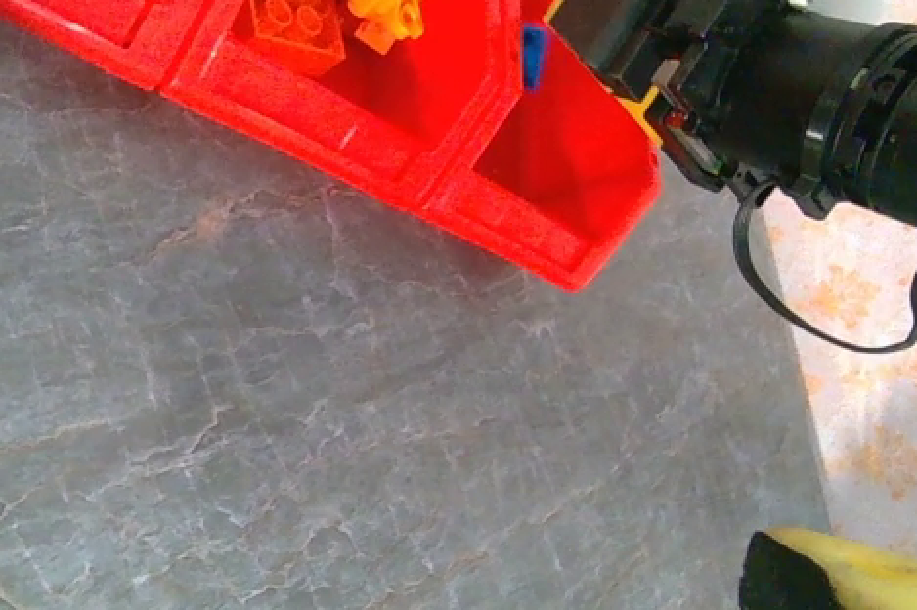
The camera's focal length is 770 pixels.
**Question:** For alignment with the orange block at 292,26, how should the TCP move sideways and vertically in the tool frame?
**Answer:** left by 2.9 cm, up by 3.0 cm

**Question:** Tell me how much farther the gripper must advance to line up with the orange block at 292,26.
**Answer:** roughly 26.7 cm

